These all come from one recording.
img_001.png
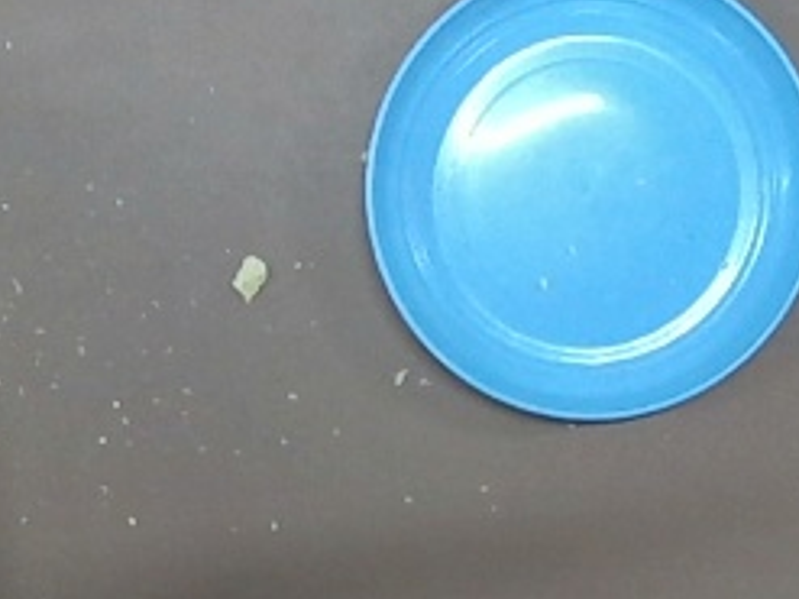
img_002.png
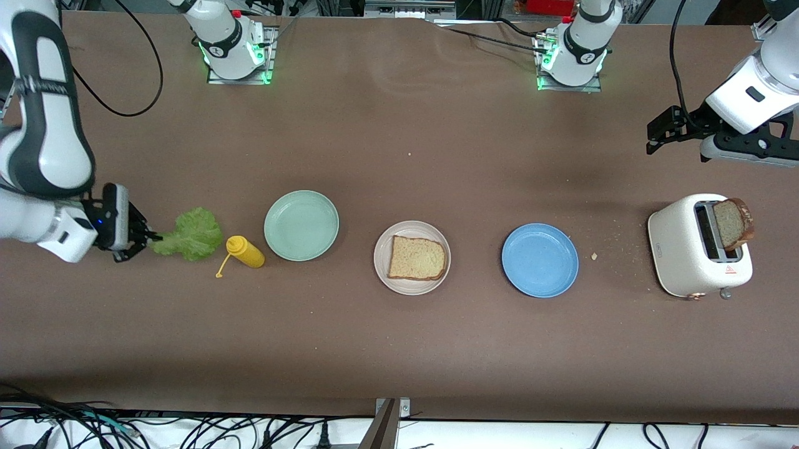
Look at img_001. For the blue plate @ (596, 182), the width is 199 millimetres.
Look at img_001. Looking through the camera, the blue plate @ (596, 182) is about 555 millimetres away.
